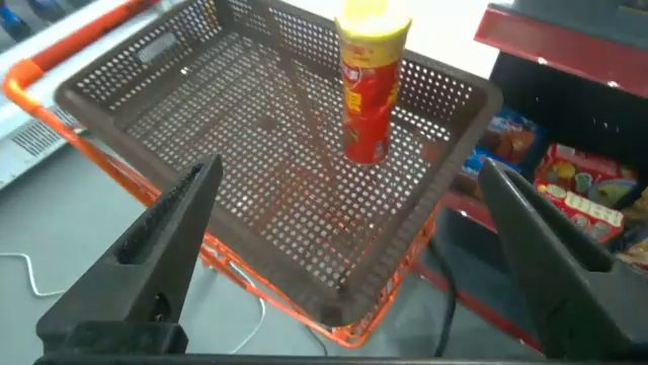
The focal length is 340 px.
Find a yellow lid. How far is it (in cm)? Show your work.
Location: (375, 19)
Edges: (335, 20), (410, 20)
Size in pixels = 410 - 335 = 75 px
True size ~ 6.7 cm
Distance = focal length * true size / size in pixels = 340 * 6.7 / 75 = 30.4 cm
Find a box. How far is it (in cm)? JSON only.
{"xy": [588, 173], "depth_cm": 65.3}
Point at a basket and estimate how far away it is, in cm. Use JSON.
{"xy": [217, 84], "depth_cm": 56.8}
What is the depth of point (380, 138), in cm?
42.6
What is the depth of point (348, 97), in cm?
37.6
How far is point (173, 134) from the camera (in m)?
0.53
